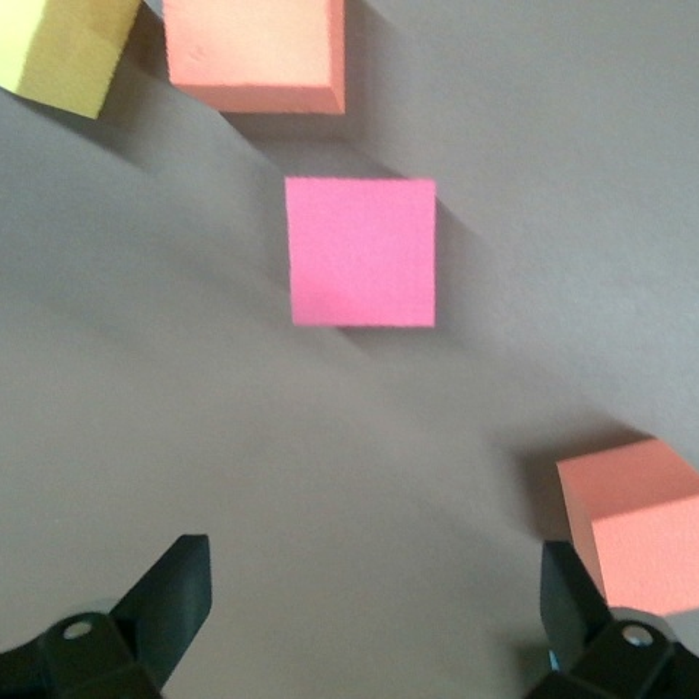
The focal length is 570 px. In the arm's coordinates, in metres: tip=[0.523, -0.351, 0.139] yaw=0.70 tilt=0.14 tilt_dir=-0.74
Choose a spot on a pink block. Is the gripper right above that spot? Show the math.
Pink block: pixel (360, 233)
Spot straight below the gripper: (388, 410)
Error right in the picture: about -0.007 m
Error up in the picture: about 0.095 m
Picture right, in the arm's axes = (cos(yaw), sin(yaw)) = (cos(0.70), sin(0.70)) = (0.765, 0.644)
Picture up, in the arm's axes = (-sin(yaw), cos(yaw)) = (-0.644, 0.765)
Move = error right * picture right + error up * picture up = -0.007 * (0.765, 0.644) + 0.095 * (-0.644, 0.765) = (-0.067, 0.068) m
Goal = tip + move = (0.523, -0.351) + (-0.067, 0.068) = (0.456, -0.283) m
Length of the move = sqrt((-0.067)^2 + 0.068^2) = 0.095 m
Lined up (within 0.02 m)? 0.095 >= 0.02, so no
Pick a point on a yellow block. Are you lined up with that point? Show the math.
Yellow block: pixel (53, 51)
Spot straight below the gripper: (388, 410)
Error right in the picture: about -0.127 m
Error up in the picture: about 0.167 m
Picture right, in the arm's axes = (cos(yaw), sin(yaw)) = (cos(0.70), sin(0.70)) = (0.765, 0.644)
Picture up, in the arm's axes = (-sin(yaw), cos(yaw)) = (-0.644, 0.765)
Move = error right * picture right + error up * picture up = -0.127 * (0.765, 0.644) + 0.167 * (-0.644, 0.765) = (-0.205, 0.046) m
Goal = tip + move = (0.523, -0.351) + (-0.205, 0.046) = (0.318, -0.305) m
Length of the move = sqrt((-0.205)^2 + 0.046^2) = 0.210 m
Lined up (within 0.02 m)? 0.210 >= 0.02, so no
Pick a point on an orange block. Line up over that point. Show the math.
Orange block: pixel (645, 516)
Spot straight below the gripper: (388, 410)
Error right in the picture: about 0.119 m
Error up in the picture: about -0.034 m
Picture right, in the arm's axes = (cos(yaw), sin(yaw)) = (cos(0.70), sin(0.70)) = (0.765, 0.644)
Picture up, in the arm's axes = (-sin(yaw), cos(yaw)) = (-0.644, 0.765)
Move = error right * picture right + error up * picture up = 0.119 * (0.765, 0.644) + (-0.034) * (-0.644, 0.765) = (0.113, 0.051) m
Goal = tip + move = (0.523, -0.351) + (0.113, 0.051) = (0.636, -0.300) m
Length of the move = sqrt(0.113^2 + 0.051^2) = 0.124 m
Lined up already (within 0.02 m)? 0.124 >= 0.02, so no
